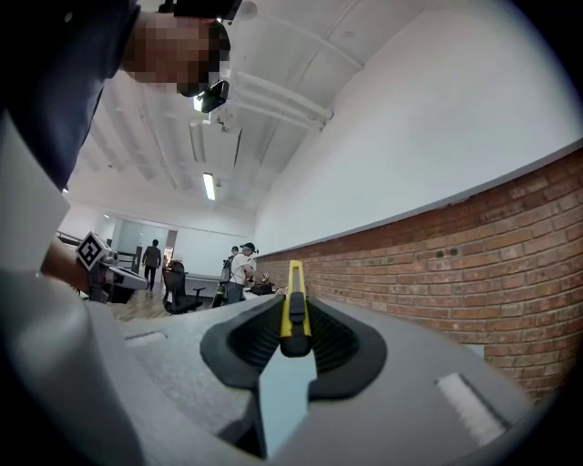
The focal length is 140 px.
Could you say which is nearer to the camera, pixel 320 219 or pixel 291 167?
pixel 320 219

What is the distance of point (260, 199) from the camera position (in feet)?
12.897

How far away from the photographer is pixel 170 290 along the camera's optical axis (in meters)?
1.463

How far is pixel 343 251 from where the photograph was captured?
1.075 m

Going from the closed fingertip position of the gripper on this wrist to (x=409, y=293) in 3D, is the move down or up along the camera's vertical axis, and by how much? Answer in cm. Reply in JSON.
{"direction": "down", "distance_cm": 27.7}

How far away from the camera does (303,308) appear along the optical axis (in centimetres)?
9.7

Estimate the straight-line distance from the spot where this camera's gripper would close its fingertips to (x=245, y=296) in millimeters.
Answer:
1912

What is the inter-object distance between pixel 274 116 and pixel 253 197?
2.725 meters

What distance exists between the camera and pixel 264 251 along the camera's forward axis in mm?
2875

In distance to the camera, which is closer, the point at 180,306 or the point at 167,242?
the point at 180,306

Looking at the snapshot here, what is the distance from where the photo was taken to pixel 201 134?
57.23 inches

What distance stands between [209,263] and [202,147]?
323.3cm

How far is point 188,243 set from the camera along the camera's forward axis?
3.613 meters

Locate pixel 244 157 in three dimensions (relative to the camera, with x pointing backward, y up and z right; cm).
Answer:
(-243.2, 145.0, -95.1)

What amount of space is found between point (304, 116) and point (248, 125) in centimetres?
106.0

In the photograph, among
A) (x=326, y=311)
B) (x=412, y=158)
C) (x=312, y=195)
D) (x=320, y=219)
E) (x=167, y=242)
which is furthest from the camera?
(x=167, y=242)

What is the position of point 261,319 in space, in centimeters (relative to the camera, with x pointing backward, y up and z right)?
(-7.6, -5.5, -1.9)

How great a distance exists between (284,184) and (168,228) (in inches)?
154.83

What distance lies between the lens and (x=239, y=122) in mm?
1739

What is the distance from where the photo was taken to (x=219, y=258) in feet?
12.723

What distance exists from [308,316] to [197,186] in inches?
184.17

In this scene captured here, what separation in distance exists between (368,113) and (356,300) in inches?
54.71

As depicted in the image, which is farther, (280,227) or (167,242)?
(167,242)

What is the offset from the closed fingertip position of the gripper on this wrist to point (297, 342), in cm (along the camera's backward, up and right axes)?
(2.7, -2.4, 1.0)

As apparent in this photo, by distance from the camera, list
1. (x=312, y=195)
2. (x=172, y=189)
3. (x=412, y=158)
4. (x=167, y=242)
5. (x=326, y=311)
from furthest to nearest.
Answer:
(x=172, y=189) > (x=167, y=242) > (x=312, y=195) > (x=412, y=158) > (x=326, y=311)

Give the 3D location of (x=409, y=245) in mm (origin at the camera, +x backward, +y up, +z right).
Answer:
(-618, -77, 629)

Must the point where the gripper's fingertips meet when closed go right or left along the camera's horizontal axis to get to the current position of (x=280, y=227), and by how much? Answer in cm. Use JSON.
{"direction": "left", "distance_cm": 20.3}
